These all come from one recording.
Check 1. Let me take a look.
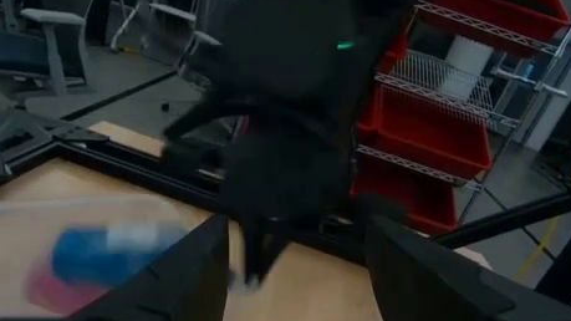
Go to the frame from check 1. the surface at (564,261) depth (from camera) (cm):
55.1
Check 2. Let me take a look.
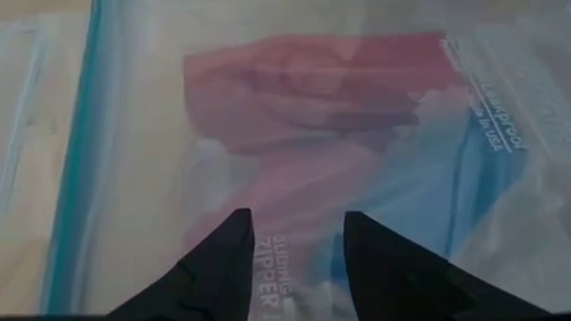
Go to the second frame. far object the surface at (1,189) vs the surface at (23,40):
surface at (23,40)
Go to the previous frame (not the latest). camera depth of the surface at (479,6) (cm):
166.5
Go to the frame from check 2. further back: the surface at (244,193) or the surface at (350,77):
surface at (350,77)
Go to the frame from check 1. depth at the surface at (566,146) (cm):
448.0
